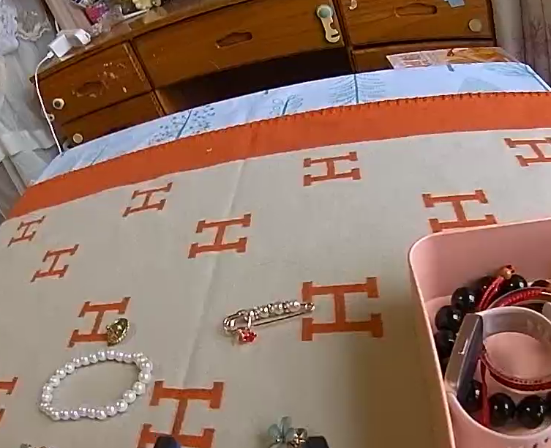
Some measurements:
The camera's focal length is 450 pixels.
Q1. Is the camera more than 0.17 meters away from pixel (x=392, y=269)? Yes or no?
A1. Yes

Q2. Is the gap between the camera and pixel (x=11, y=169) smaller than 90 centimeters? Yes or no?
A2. No

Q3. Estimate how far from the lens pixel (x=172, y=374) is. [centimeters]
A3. 24.4

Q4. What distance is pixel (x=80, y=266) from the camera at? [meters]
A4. 0.365

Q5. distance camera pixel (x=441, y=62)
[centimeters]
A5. 75.1

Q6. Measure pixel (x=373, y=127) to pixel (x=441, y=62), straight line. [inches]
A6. 18.2

